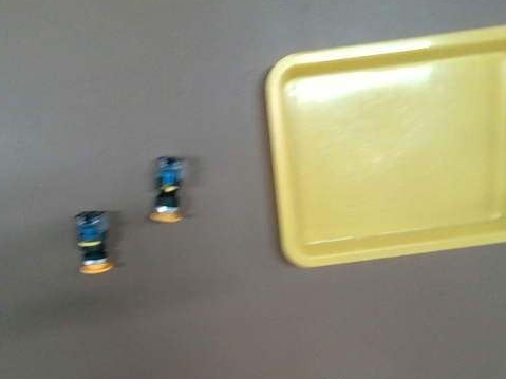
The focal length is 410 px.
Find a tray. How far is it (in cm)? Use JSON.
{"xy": [405, 140], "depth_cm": 52.6}
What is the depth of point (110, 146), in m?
0.522
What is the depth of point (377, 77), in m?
0.506
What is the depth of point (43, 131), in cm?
51.5
